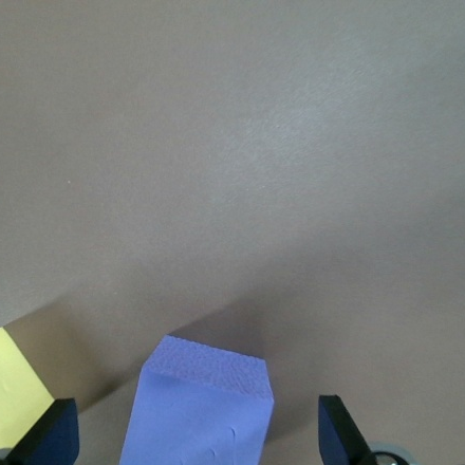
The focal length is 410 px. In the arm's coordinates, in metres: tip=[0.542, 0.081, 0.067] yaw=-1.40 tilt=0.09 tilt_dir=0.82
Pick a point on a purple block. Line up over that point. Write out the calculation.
Purple block: pixel (203, 402)
Going straight down, the gripper lands at: (202, 389)
Error right in the picture ≈ 0.000 m
Error up in the picture ≈ -0.006 m
Picture right, in the arm's axes = (cos(yaw), sin(yaw)) = (cos(-1.40), sin(-1.40)) = (0.170, -0.985)
Picture up, in the arm's axes = (-sin(yaw), cos(yaw)) = (0.985, 0.170)
Move = error right × picture right + error up × picture up = 0.000 × (0.170, -0.985) + (-0.006) × (0.985, 0.170) = (-0.006, -0.001) m
Goal = tip + move = (0.542, 0.081) + (-0.006, -0.001) = (0.536, 0.080) m
Distance to move = √((-0.006)² + (-0.001)²) = 0.006 m
Lined up before moving (within 0.02 m)? 0.006 < 0.02, so yes
